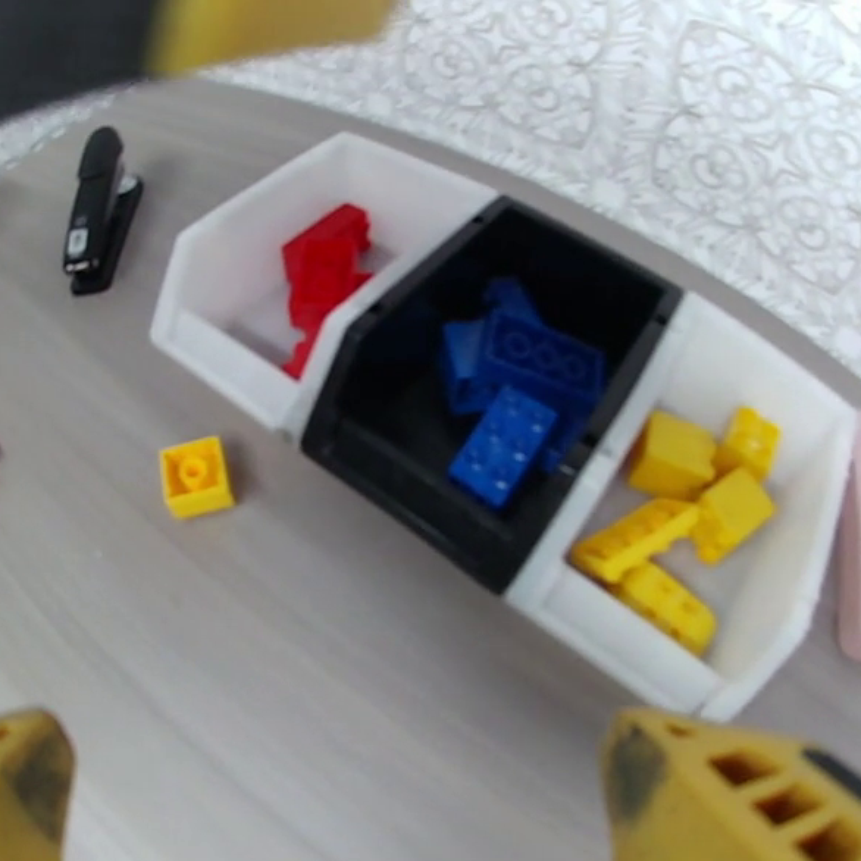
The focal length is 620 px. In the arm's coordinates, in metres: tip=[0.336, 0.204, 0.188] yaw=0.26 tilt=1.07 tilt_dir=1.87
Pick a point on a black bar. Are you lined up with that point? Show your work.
Black bar: pixel (99, 199)
Where the gripper would land if lowered vertically: (377, 793)
Gap right in the image ≈ -0.194 m
Gap up in the image ≈ 0.379 m
Image right, in the arm's axes = (cos(yaw), sin(yaw)) = (cos(0.26), sin(0.26)) = (0.966, 0.257)
Image up, in the arm's axes = (-sin(yaw), cos(yaw)) = (-0.257, 0.966)
Move = gap right × image right + gap up × image up = -0.194 × (0.966, 0.257) + 0.379 × (-0.257, 0.966) = (-0.285, 0.316) m
New position = tip + move = (0.336, 0.204) + (-0.285, 0.316) = (0.051, 0.520) m
Length of the move = √((-0.285)² + 0.316²) = 0.426 m
Lined up (within 0.02 m)? 0.426 ≥ 0.02, so no
